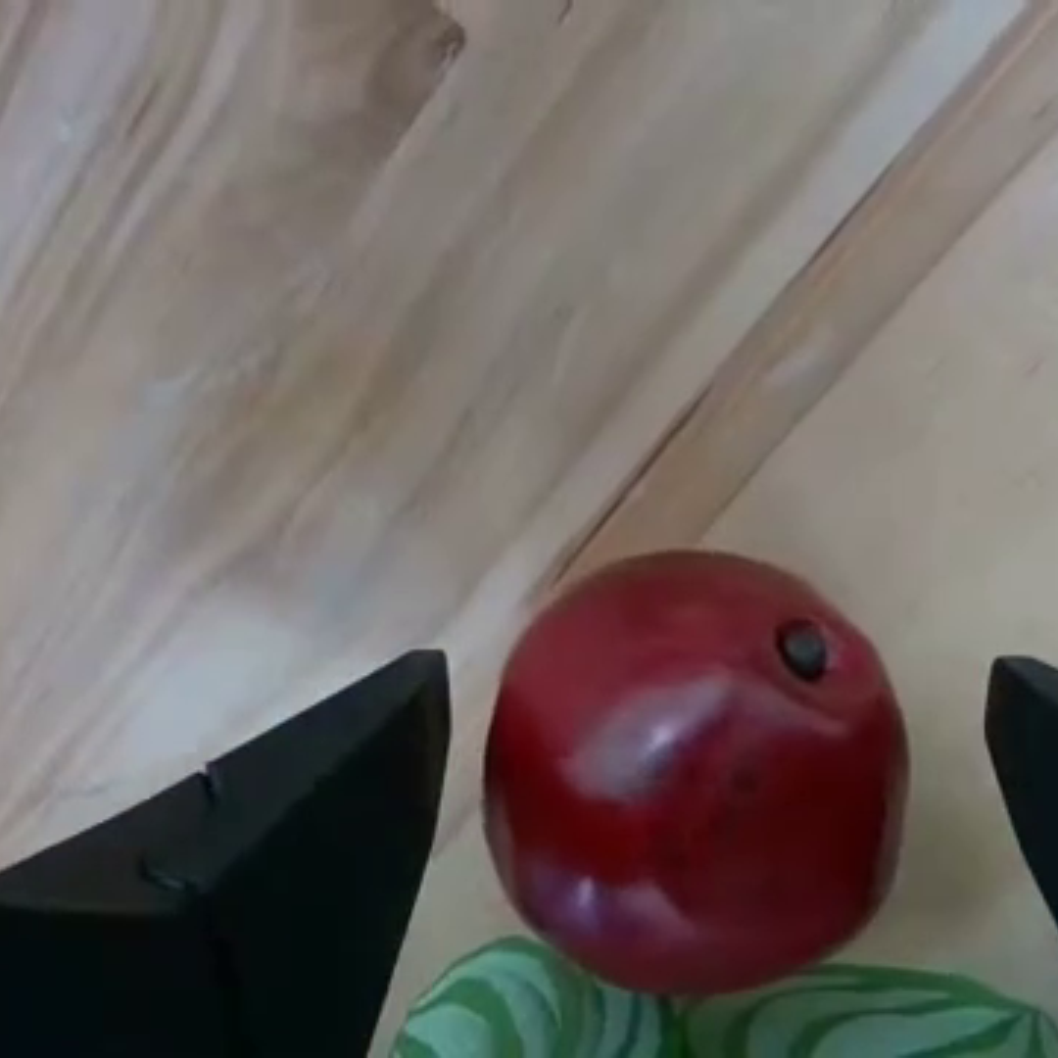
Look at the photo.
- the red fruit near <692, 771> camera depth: 3.6 inches
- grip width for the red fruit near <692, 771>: 1.8 inches
